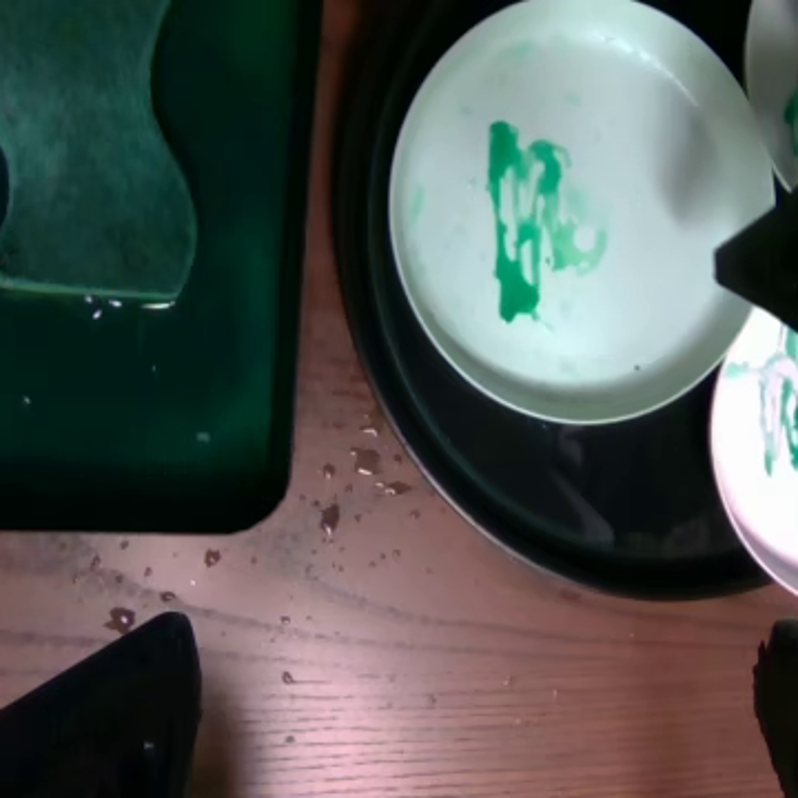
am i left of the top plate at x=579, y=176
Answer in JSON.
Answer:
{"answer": true}
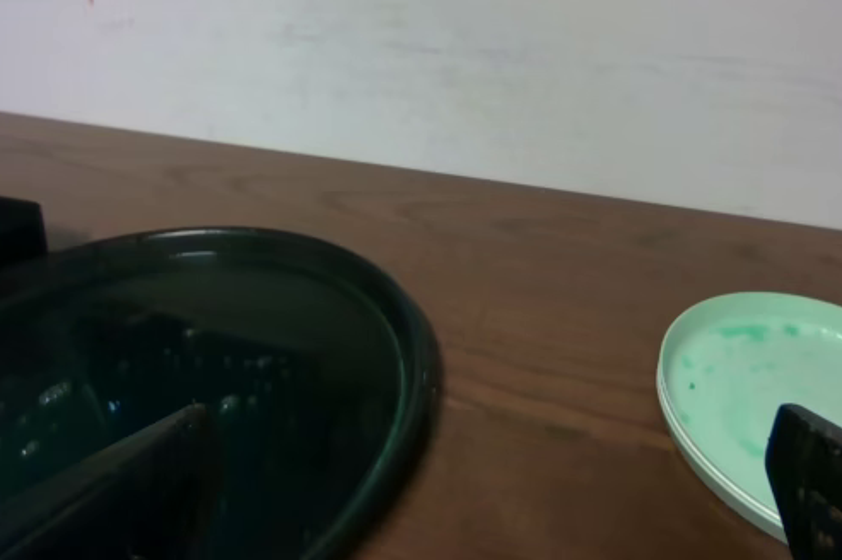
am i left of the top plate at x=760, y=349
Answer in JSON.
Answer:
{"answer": true}
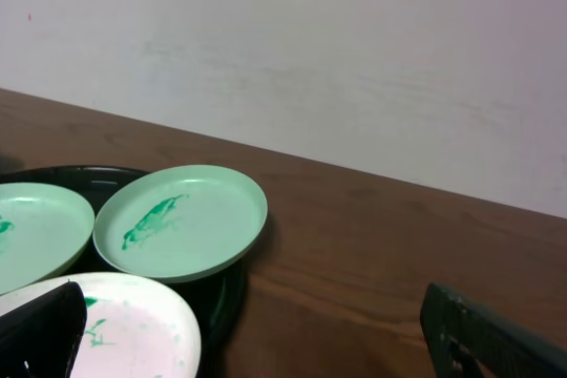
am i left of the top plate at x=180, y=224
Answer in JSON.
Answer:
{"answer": false}
